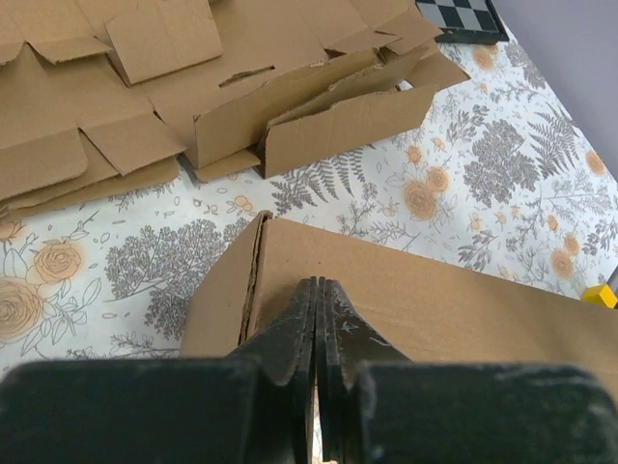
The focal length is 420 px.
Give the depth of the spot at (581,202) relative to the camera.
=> Around 56.5 cm.
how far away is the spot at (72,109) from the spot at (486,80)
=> Just about 50.2 cm.
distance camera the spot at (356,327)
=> The camera is 9.6 cm from the spot at (356,327).
